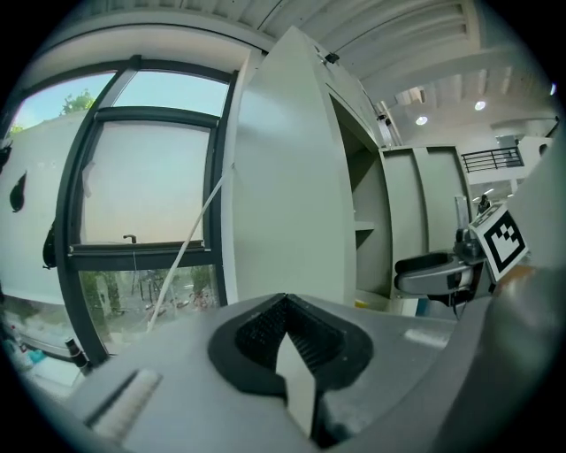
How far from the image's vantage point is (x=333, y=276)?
0.136 m

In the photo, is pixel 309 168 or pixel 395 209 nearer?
pixel 309 168

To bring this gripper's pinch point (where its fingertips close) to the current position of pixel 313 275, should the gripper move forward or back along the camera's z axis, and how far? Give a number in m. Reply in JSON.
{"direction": "forward", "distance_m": 0.048}

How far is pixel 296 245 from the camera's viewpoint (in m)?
0.184

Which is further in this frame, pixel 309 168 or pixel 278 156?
pixel 278 156

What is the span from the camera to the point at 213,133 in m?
0.682

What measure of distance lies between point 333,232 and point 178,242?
29.35 inches

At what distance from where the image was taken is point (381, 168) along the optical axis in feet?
1.015

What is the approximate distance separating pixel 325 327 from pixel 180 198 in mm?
830

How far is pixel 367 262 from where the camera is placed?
35.7cm

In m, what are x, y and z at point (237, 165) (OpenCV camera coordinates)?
(-0.164, -0.218, 0.428)

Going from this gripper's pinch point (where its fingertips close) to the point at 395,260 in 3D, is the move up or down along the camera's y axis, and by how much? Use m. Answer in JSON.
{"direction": "down", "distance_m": 0.033}

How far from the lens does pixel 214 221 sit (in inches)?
25.54

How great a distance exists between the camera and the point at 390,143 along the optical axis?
0.326 meters

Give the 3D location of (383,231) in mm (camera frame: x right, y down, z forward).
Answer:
(273, 9, 319)

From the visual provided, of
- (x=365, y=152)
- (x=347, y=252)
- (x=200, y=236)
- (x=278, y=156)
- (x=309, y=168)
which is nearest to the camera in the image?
(x=347, y=252)

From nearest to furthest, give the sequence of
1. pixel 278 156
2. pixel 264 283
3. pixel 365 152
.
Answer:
pixel 278 156 < pixel 264 283 < pixel 365 152

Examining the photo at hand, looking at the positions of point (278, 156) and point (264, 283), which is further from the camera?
point (264, 283)

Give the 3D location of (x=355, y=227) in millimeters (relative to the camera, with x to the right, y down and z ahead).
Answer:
(154, -1, 267)

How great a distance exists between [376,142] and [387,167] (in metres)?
0.078

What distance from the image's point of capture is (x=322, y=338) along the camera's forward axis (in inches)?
2.37

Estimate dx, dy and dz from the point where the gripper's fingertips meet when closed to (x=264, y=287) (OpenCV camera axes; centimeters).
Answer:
(-4.8, 6.9, 15.1)

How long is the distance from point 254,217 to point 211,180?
1.784 ft

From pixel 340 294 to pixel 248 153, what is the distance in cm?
39.2

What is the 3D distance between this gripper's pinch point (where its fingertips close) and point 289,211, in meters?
0.115

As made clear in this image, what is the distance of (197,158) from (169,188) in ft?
0.801

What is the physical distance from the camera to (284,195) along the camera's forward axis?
20.6 centimetres
